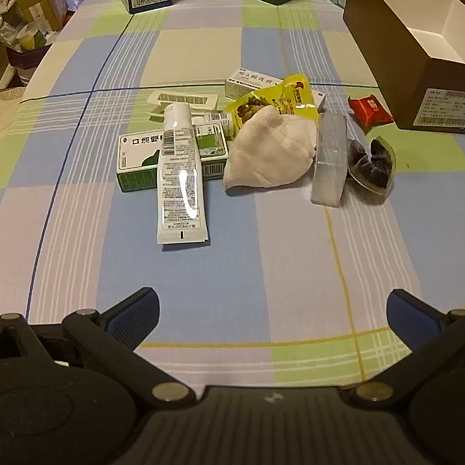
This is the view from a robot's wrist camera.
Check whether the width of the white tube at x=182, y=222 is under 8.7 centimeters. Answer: yes
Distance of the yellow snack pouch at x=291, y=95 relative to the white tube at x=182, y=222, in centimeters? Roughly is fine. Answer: 21 centimeters
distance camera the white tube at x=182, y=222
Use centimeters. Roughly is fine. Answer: 30 centimeters
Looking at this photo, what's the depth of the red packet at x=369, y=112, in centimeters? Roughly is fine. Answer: 42 centimeters
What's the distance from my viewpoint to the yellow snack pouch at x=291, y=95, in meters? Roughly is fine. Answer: 0.41 meters
